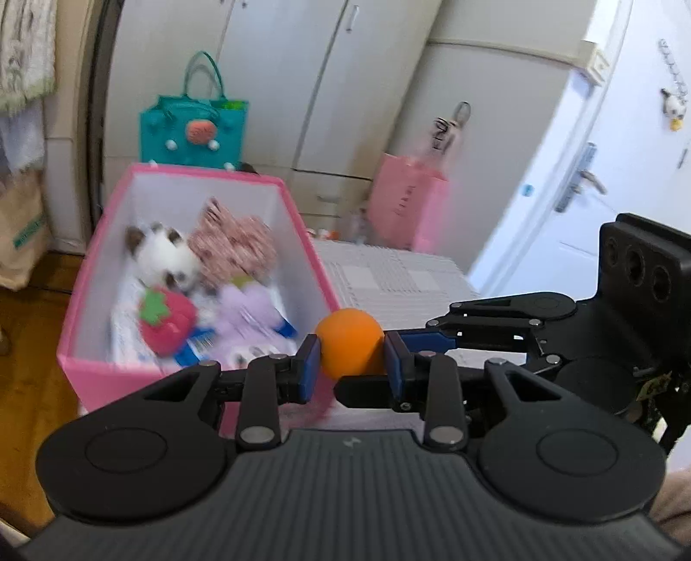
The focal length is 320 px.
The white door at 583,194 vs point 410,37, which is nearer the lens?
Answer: The white door at 583,194
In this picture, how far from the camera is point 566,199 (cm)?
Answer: 72.2 centimetres
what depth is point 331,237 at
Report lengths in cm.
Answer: 133.0 centimetres
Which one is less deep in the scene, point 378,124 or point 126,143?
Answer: Point 126,143
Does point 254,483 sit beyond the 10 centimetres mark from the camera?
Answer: No
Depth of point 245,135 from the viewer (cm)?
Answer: 98.3 centimetres
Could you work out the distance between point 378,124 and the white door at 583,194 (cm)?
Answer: 77.8 centimetres
